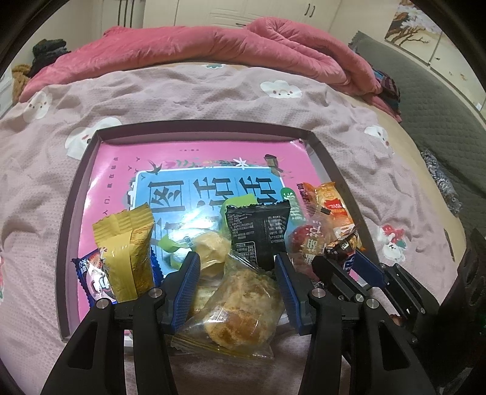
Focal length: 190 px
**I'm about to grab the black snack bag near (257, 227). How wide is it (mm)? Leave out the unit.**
39

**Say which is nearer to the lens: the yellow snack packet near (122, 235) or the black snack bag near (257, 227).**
yellow snack packet

